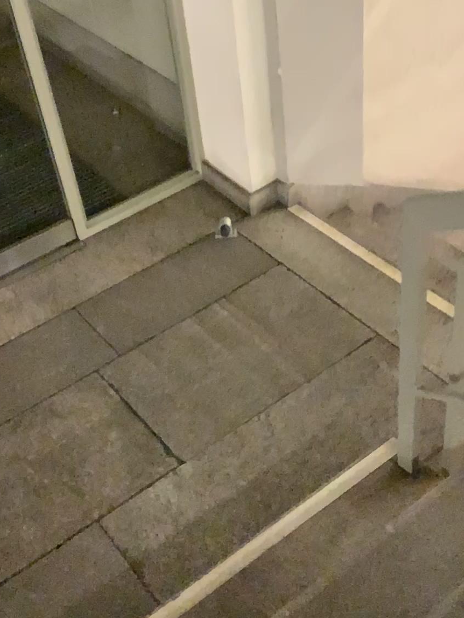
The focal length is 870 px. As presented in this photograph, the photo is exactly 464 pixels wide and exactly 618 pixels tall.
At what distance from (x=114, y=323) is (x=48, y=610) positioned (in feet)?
3.79

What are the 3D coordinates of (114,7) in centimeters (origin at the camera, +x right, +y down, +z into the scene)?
(-56, -145, 414)

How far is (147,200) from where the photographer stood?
152 inches

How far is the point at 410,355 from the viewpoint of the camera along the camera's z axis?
2.34 meters

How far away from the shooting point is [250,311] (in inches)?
130

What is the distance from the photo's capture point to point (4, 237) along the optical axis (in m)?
3.85

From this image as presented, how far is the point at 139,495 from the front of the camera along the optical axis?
275 centimetres

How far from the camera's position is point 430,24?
12.7 feet

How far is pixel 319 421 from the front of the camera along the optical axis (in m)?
2.88

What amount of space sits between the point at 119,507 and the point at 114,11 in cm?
251

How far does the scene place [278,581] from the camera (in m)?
2.29

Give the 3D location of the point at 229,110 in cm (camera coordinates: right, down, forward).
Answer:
(-1, -83, 360)

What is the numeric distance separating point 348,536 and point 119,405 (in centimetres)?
102

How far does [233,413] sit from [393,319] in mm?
674

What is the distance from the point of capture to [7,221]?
3.94m

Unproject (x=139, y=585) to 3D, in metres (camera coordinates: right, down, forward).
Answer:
(-0.26, 0.78, 2.51)
